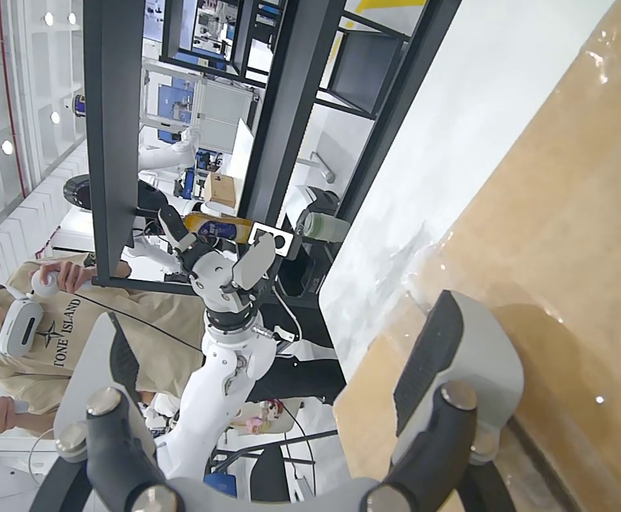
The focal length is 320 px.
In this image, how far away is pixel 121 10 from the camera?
0.482 meters

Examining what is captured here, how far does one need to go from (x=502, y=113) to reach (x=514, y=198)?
26.3cm

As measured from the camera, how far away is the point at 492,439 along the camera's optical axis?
2.95 inches

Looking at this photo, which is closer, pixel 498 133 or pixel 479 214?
pixel 479 214

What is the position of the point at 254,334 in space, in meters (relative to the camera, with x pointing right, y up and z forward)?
(-0.076, -0.109, 0.411)

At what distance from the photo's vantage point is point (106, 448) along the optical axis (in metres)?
0.061

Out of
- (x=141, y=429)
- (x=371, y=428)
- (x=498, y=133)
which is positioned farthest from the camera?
(x=498, y=133)

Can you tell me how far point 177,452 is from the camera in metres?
0.399

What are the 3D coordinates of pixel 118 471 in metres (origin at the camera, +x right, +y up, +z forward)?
(-0.039, -0.044, 0.057)

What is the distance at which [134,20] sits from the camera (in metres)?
0.555

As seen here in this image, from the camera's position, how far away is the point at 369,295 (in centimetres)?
48.9

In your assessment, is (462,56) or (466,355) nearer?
(466,355)

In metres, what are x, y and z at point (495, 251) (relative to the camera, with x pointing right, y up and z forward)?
(0.071, 0.001, 0.124)

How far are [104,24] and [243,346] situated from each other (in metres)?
0.493

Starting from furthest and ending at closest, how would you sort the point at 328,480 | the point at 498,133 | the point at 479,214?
the point at 328,480 > the point at 498,133 > the point at 479,214

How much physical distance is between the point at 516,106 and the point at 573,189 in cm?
26.7

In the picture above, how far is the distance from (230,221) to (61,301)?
476 millimetres

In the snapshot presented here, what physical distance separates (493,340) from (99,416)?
100mm

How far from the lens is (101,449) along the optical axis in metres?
0.060

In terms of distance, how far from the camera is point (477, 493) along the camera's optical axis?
7.0 cm

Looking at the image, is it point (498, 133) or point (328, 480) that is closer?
point (498, 133)

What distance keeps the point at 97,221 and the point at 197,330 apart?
39.0 cm

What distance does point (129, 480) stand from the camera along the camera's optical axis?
0.056 m
